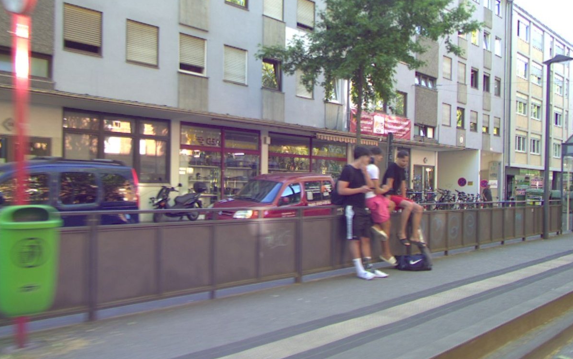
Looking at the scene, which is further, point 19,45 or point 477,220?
point 477,220

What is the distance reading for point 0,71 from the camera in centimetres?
1156

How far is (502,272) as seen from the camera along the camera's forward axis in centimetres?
715

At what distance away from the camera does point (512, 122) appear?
1474 inches

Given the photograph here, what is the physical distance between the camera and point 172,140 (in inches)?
614

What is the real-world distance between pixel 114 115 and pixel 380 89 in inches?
357

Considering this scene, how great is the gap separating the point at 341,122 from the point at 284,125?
5365mm

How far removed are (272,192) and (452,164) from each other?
24.9 meters

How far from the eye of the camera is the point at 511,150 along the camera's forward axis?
37420 mm

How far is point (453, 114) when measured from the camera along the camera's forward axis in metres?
31.1

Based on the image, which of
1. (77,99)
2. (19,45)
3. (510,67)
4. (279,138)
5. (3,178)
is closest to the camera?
(19,45)

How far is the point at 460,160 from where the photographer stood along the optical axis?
115ft

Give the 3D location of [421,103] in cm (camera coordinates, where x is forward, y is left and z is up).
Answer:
(2779, -730, 406)

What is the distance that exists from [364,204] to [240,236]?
7.20 ft

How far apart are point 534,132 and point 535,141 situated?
92cm

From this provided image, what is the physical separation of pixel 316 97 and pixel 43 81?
1184 cm

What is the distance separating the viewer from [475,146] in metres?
34.5

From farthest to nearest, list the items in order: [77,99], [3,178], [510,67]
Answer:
[510,67], [77,99], [3,178]

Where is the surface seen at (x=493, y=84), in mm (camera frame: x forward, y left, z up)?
(35466, -14058, 6315)

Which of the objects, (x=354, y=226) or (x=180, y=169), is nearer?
(x=354, y=226)

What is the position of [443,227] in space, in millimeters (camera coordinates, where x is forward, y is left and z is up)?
(9175, -2799, -837)

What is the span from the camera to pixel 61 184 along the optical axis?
790 cm

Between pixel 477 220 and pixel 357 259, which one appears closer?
pixel 357 259
